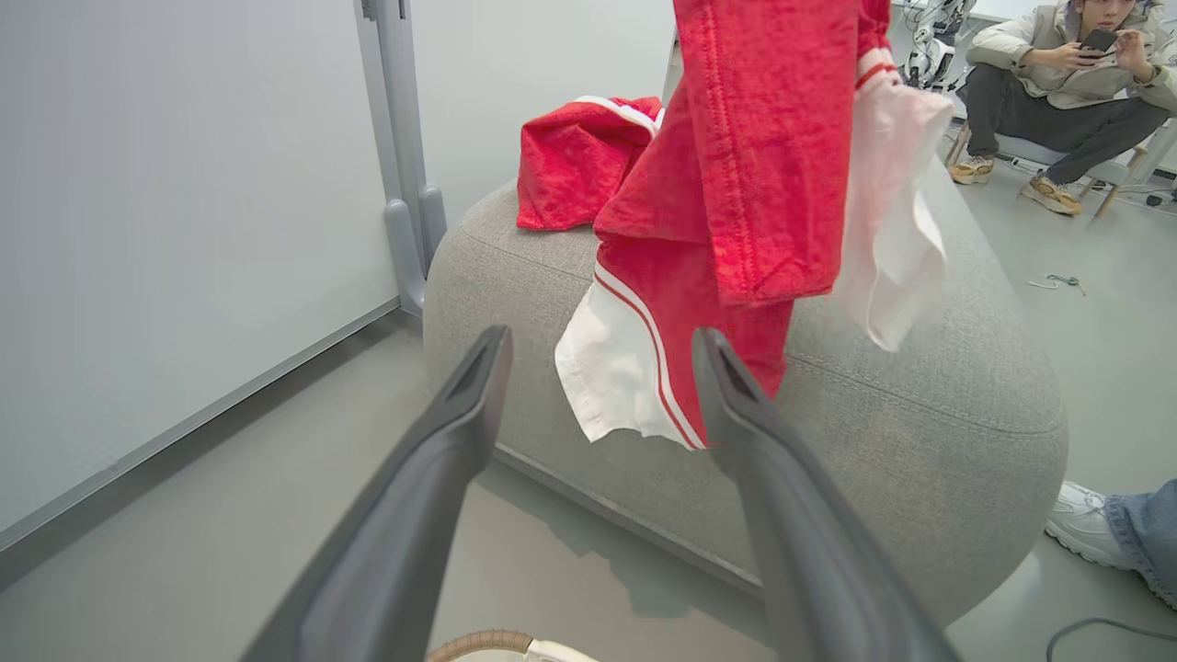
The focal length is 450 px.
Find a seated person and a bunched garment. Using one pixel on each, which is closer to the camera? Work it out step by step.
Seated person: at (1057, 83), depth ≈ 147.9 cm
Bunched garment: at (574, 157), depth ≈ 38.3 cm
Depths: 38.3 < 147.9
Closer: bunched garment
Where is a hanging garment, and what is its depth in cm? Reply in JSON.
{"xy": [763, 166], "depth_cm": 19.5}
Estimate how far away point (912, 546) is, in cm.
30.2
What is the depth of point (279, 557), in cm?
46.4
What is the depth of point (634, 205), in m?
0.262
